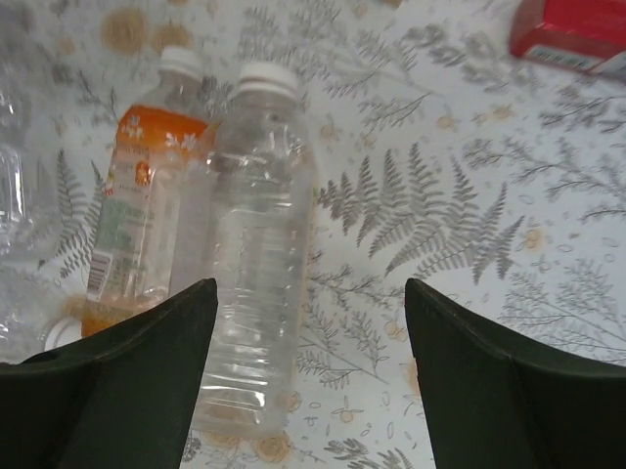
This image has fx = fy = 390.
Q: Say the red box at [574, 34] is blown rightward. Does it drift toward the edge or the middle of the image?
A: The edge
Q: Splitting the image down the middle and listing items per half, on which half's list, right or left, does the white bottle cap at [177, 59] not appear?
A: Right
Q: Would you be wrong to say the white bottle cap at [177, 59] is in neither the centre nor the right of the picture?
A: No
